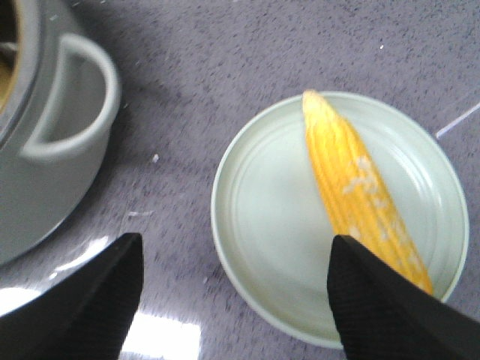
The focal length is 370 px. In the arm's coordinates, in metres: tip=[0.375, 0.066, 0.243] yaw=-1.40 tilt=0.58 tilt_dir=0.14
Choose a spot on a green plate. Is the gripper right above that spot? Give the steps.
Green plate: pixel (271, 225)
Going straight down, the gripper lands at: (231, 255)
Error right in the image ≈ 0.032 m
Error up in the image ≈ 0.024 m
Image right, in the arm's axes = (cos(yaw), sin(yaw)) = (cos(-1.40), sin(-1.40)) = (0.170, -0.985)
Image up, in the arm's axes = (-sin(yaw), cos(yaw)) = (0.985, 0.170)
Move = error right · image right + error up · image up = 0.032 · (0.170, -0.985) + 0.024 · (0.985, 0.170) = (0.029, -0.027) m
Target = tip + move = (0.375, 0.066) + (0.029, -0.027) = (0.404, 0.039) m
Length of the move = √(0.029² + (-0.027)²) = 0.040 m
Lined up (within 0.02 m)? 0.040 ≥ 0.02, so no
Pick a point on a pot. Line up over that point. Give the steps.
Pot: pixel (58, 110)
Going straight down, the gripper lands at: (231, 255)
Error right in the image ≈ -0.096 m
Error up in the image ≈ 0.075 m
Image right, in the arm's axes = (cos(yaw), sin(yaw)) = (cos(-1.40), sin(-1.40)) = (0.170, -0.985)
Image up, in the arm's axes = (-sin(yaw), cos(yaw)) = (0.985, 0.170)
Move = error right · image right + error up · image up = -0.096 · (0.170, -0.985) + 0.075 · (0.985, 0.170) = (0.058, 0.107) m
Target = tip + move = (0.375, 0.066) + (0.058, 0.107) = (0.433, 0.173) m
Length of the move = √(0.058² + 0.107²) = 0.122 m
Lined up to begin with (within 0.02 m)? 0.122 ≥ 0.02, so no
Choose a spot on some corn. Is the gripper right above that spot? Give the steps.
Corn: pixel (362, 211)
Going straight down, the gripper lands at: (231, 255)
Error right in the image ≈ 0.090 m
Error up in the image ≈ 0.031 m
Image right, in the arm's axes = (cos(yaw), sin(yaw)) = (cos(-1.40), sin(-1.40)) = (0.170, -0.985)
Image up, in the arm's axes = (-sin(yaw), cos(yaw)) = (0.985, 0.170)
Move = error right · image right + error up · image up = 0.090 · (0.170, -0.985) + 0.031 · (0.985, 0.170) = (0.046, -0.083) m
Target = tip + move = (0.375, 0.066) + (0.046, -0.083) = (0.421, -0.017) m
Length of the move = √(0.046² + (-0.083)²) = 0.095 m
Lined up (within 0.02 m)? 0.095 ≥ 0.02, so no
